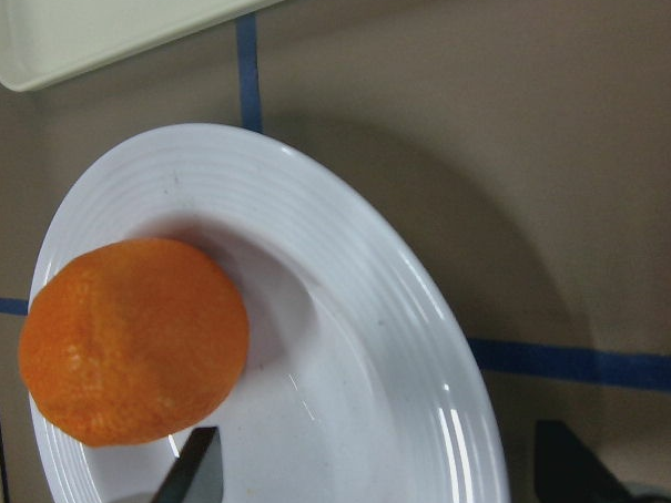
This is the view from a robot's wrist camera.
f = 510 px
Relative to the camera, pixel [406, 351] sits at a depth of 14 cm.
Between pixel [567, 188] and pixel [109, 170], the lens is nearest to pixel [567, 188].
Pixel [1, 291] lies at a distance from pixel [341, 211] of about 27 cm.
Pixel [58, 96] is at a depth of 26 cm.
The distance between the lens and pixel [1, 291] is 32 cm.
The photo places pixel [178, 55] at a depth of 21 cm.
